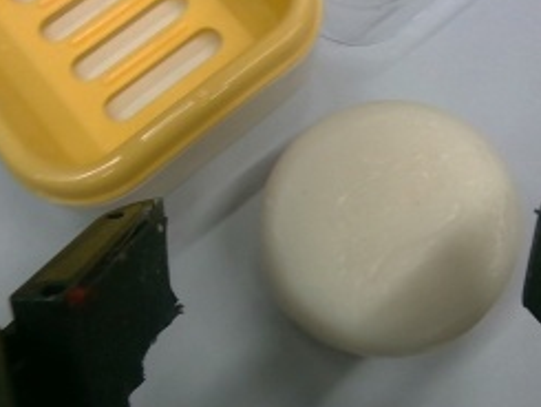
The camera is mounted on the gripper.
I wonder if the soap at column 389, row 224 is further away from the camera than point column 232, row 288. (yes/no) no
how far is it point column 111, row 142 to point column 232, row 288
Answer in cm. roughly 5.7 cm
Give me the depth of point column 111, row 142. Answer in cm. Roughly 14.7 cm from the viewpoint.
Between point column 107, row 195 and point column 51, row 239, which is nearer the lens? Point column 107, row 195 is closer to the camera.
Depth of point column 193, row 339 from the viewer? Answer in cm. Roughly 14.3 cm.
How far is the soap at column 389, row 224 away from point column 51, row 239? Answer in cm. I'd say 10.4 cm.
